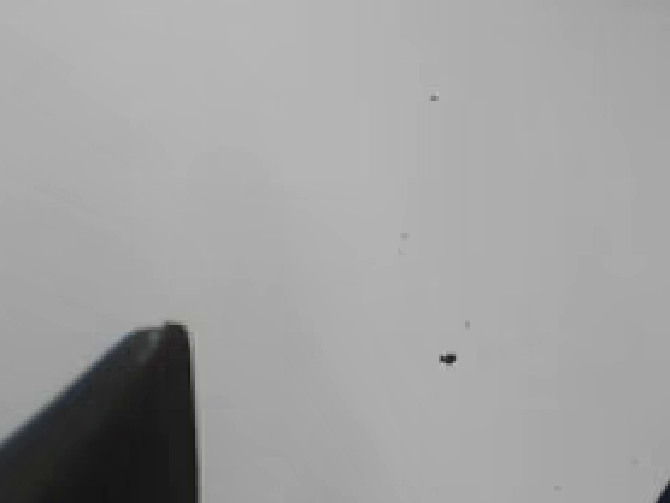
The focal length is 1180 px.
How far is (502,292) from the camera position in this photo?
0.381m

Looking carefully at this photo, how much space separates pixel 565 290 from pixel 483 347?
34 millimetres

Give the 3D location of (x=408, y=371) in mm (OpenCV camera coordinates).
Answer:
(23, 37, 368)

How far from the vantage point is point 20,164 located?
39.6 centimetres

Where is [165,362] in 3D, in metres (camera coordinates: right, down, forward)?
(-0.015, 0.010, 0.111)

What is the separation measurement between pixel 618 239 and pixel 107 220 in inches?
6.55

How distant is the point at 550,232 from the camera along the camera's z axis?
0.390m

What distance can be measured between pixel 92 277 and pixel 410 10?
14.8 cm

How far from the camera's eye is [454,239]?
0.388m

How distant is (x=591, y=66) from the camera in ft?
1.373

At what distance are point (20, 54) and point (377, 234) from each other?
140 mm

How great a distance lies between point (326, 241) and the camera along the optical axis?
1.270ft

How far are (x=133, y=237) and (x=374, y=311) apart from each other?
0.080m

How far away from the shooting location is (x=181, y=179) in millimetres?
396

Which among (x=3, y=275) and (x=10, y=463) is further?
(x=3, y=275)

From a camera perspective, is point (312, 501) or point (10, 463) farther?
point (312, 501)

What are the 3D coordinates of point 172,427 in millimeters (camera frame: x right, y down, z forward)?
(-15, 16, 113)

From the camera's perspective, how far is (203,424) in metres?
0.361

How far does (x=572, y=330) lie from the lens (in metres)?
0.377

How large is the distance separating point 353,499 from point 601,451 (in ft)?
0.251
